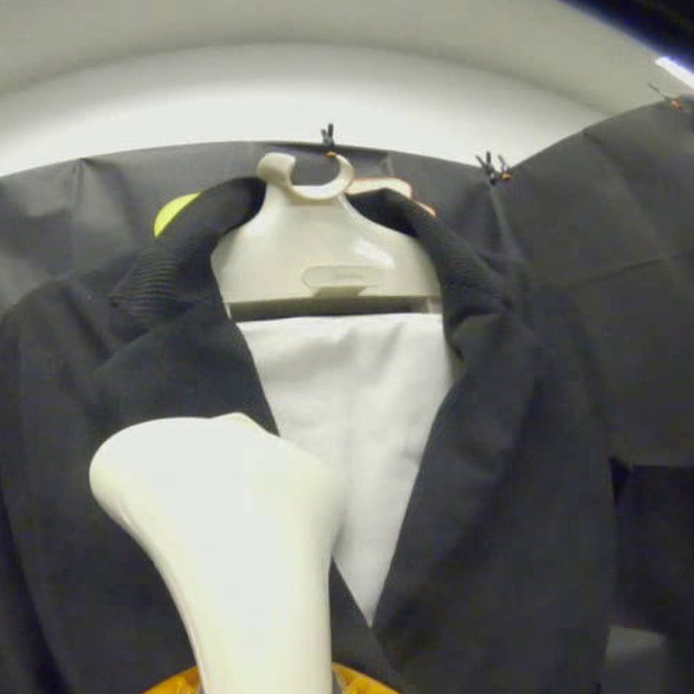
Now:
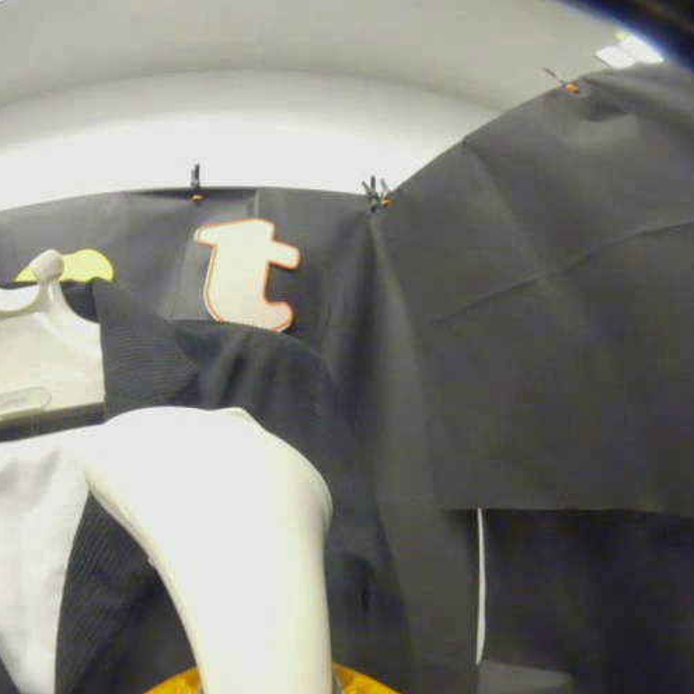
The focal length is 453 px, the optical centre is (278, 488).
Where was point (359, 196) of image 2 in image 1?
[477, 169]
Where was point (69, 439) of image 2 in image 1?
[405, 318]
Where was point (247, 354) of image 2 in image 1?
[526, 280]
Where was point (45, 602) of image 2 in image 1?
[384, 487]
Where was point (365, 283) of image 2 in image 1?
[493, 249]
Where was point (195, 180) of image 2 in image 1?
[328, 137]
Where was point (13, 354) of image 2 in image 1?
[318, 237]
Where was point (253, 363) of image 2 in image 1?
[531, 289]
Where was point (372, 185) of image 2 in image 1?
[488, 160]
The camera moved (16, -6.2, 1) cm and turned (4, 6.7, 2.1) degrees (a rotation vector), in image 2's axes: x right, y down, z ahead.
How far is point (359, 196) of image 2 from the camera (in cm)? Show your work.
In image 1: (477, 169)
Lens distortion: too large to triangulate
Estimated depth ≈ 75.9 cm
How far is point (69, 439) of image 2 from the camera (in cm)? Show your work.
In image 1: (405, 318)
Lens distortion: too large to triangulate
Estimated depth ≈ 23.3 cm
